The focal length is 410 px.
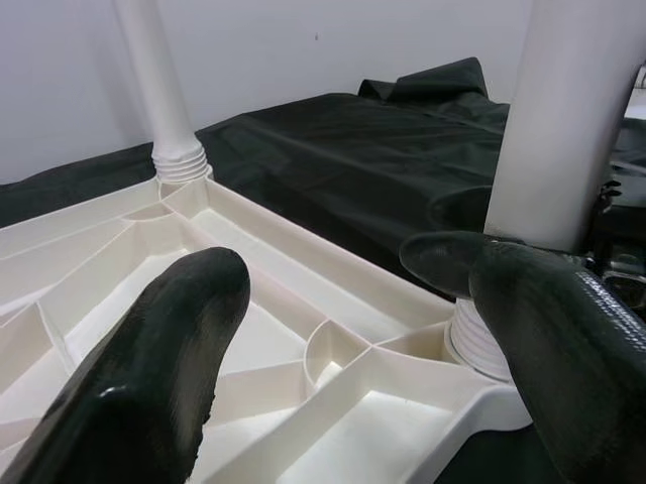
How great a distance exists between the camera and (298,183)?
1.432 ft

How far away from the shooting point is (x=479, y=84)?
0.722 meters

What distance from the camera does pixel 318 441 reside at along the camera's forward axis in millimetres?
178

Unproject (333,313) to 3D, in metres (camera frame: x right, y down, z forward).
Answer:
(0.005, 0.043, 0.247)

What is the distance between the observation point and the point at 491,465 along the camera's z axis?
18.4cm

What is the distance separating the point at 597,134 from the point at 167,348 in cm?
14.1

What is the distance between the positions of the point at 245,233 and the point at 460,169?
258mm

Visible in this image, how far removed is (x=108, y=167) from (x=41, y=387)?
0.337m

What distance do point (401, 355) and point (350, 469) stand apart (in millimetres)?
55

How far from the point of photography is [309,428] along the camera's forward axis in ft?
0.589

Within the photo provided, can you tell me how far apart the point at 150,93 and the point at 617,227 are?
0.313m

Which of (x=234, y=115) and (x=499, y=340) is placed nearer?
(x=499, y=340)

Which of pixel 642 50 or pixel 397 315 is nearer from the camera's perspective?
pixel 642 50

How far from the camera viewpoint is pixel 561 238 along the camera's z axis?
14.6cm

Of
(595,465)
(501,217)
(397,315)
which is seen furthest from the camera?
(397,315)

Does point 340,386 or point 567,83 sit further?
point 340,386

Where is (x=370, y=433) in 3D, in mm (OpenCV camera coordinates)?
(21, 85, 180)

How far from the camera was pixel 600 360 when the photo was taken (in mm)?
60

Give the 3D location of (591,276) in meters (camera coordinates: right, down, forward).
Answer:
(0.046, 0.006, 0.070)

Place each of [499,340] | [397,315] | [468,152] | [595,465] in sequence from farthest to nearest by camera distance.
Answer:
[468,152]
[397,315]
[499,340]
[595,465]

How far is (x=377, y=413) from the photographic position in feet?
0.618

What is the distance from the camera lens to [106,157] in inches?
20.72

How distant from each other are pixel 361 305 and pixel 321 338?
0.138 ft
